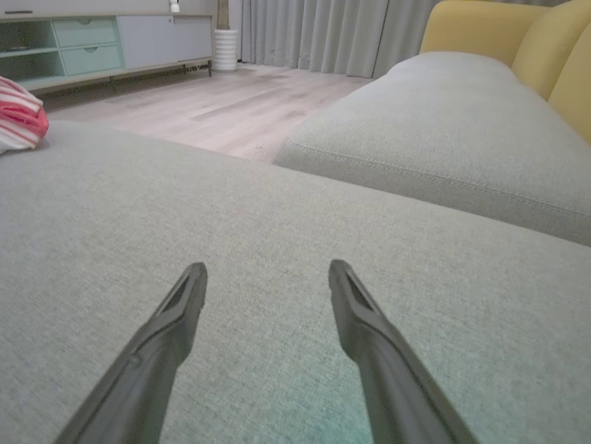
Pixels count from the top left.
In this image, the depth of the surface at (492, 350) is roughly 15.0 centimeters.
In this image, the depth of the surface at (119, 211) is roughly 22.2 centimeters.
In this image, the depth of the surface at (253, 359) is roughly 13.1 centimeters.
